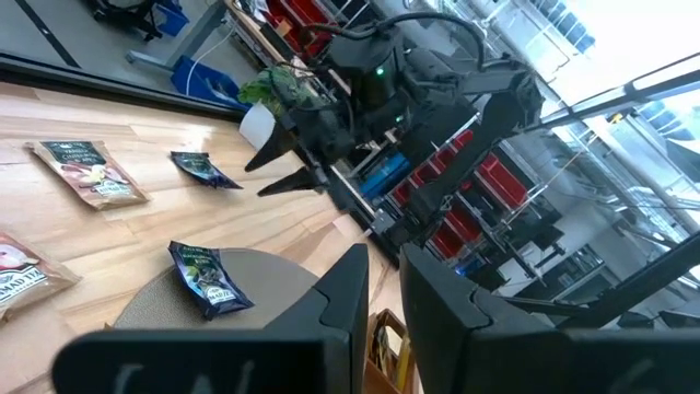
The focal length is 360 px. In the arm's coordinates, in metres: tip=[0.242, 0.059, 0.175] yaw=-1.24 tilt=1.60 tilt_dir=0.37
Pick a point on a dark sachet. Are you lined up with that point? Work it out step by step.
Dark sachet: pixel (193, 162)
Spot straight below the gripper: below the picture
Gap right in the picture ≈ -0.117 m
Gap up in the picture ≈ 0.324 m
Picture right, in the arm's axes = (cos(yaw), sin(yaw)) = (cos(-1.24), sin(-1.24)) = (0.325, -0.946)
Picture up, in the arm's axes = (-sin(yaw), cos(yaw)) = (0.946, 0.325)
Move = gap right × picture right + gap up × picture up = -0.117 × (0.325, -0.946) + 0.324 × (0.946, 0.325) = (0.268, 0.216) m
New position = tip + move = (0.242, 0.059) + (0.268, 0.216) = (0.510, 0.275) m
Length of the move = √(0.268² + 0.216²) = 0.344 m
Lined up (within 0.02 m)? 0.344 ≥ 0.02, so no
